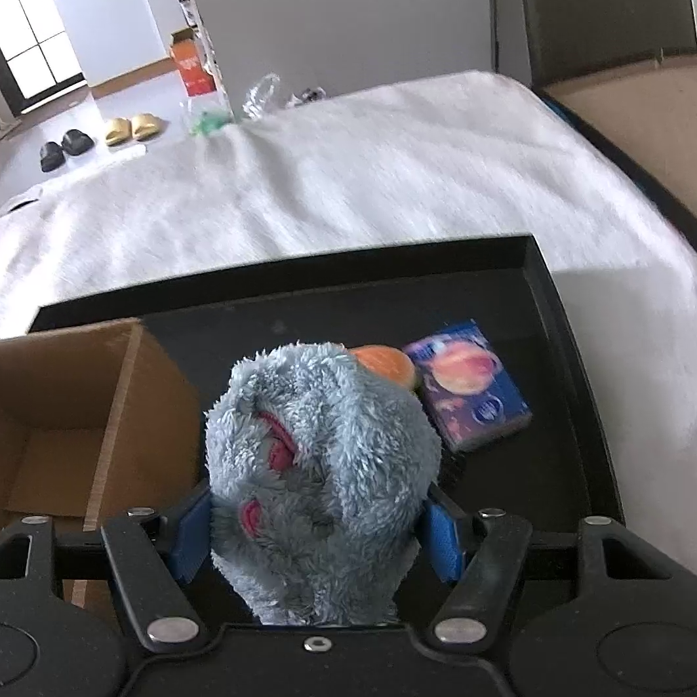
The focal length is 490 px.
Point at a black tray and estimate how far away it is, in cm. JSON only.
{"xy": [584, 398], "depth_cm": 23.0}
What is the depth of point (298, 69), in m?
1.24
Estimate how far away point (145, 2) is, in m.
1.76
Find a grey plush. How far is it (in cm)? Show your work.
Position in the image: (322, 464)
Endpoints: (209, 484), (433, 484)
Size in the image = 433 - 209 = 224 px
Physical size: about 5.5 cm
Distance from the camera = focal length * physical size / size in the image = 490 * 5.5 / 224 = 12.0 cm
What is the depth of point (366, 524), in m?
0.11
